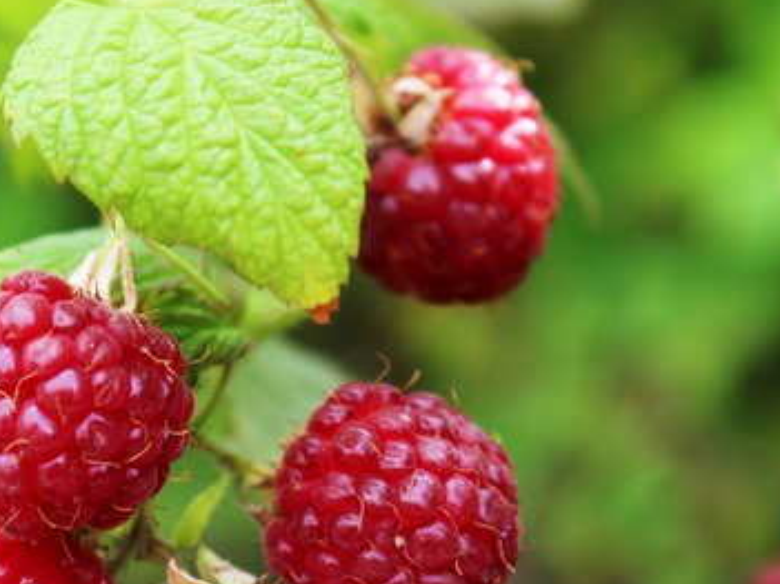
camera depth of the ripe raspberry at pixel (58, 407) (m):
0.168
the green leaf at pixel (203, 129) z-depth (m):
0.166
